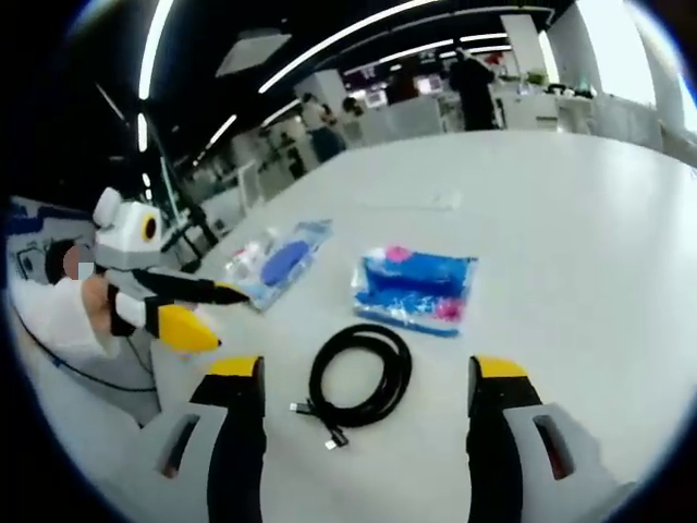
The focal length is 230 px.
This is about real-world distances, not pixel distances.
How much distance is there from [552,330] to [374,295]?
20.0 centimetres

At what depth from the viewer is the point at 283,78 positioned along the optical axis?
3475 millimetres

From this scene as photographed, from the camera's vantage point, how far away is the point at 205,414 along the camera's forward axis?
49 millimetres

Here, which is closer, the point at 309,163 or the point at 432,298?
the point at 432,298

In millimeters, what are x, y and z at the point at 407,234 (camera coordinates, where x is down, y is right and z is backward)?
(-32, 73, -352)

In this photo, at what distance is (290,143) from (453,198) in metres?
4.753

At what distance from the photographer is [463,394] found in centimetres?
15.0

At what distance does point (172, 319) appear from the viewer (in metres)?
0.109

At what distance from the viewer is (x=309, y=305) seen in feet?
0.999

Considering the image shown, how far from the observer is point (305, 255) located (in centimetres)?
39.3

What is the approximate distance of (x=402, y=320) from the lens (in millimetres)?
229

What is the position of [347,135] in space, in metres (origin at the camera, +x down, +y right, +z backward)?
(-1.482, -0.160, -2.584)

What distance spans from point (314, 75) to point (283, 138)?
4.905 ft

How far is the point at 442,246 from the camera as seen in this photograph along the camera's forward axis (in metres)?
0.302

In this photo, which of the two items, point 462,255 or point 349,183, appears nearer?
point 462,255

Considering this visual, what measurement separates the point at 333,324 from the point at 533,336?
0.217 metres

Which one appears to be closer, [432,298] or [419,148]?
[432,298]

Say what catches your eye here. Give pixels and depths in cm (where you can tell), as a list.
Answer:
- packet (416, 289): 24.3 cm
- cable (359, 376)
